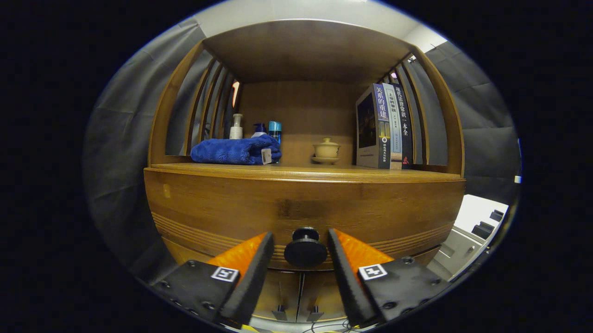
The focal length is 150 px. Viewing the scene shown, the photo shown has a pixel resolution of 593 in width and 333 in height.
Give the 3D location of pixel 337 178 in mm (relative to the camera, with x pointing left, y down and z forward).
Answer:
(-40, 7, 163)

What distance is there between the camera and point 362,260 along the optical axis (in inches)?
3.30

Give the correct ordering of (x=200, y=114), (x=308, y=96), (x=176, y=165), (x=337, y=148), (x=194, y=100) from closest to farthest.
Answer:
(x=176, y=165)
(x=194, y=100)
(x=200, y=114)
(x=337, y=148)
(x=308, y=96)

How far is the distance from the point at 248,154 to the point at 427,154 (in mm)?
393

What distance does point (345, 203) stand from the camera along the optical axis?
0.519ft

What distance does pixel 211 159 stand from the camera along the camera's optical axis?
0.903 ft

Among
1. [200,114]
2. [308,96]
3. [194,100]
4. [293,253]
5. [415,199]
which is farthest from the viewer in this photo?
[308,96]

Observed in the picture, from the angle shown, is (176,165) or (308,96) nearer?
(176,165)

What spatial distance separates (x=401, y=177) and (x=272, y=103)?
1.715ft

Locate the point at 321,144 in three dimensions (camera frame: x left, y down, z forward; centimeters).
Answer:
(-6.1, -9.1, 42.8)

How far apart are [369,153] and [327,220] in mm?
279

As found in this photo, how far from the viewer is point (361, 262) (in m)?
0.08

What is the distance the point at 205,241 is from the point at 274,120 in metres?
0.49

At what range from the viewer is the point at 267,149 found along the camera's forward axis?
33.8cm

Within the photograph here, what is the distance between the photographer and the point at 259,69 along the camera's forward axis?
0.41 metres

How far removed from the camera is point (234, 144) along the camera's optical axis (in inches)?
10.60

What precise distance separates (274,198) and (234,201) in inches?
1.95

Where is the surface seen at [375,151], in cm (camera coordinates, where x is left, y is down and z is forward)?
(-17.9, -5.8, 32.9)

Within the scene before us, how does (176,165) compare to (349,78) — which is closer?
(176,165)

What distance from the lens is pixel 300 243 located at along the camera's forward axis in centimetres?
12.4

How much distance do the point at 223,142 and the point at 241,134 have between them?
22.1 centimetres

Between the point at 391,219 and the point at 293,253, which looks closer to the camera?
the point at 293,253

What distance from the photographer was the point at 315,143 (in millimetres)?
525
